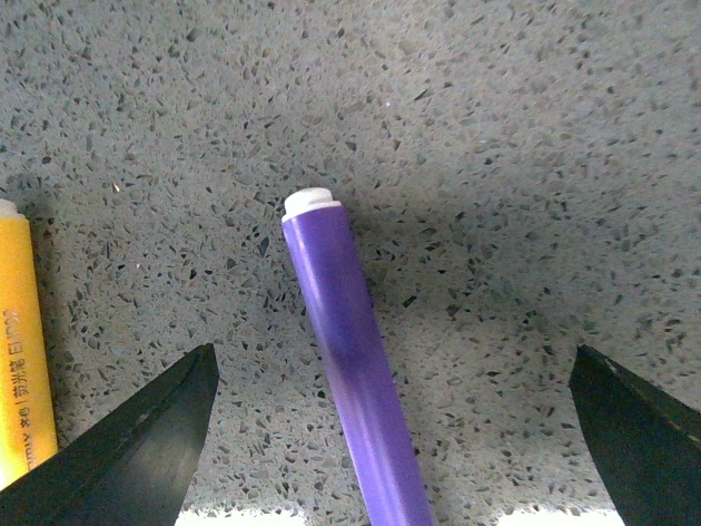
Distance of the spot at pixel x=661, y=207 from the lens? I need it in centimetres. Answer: 10.7 cm.
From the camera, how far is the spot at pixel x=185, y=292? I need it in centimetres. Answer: 11.7 cm.
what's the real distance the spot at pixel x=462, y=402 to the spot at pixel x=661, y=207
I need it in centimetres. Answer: 6.8 cm.
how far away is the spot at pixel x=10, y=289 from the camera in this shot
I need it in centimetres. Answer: 11.1 cm.
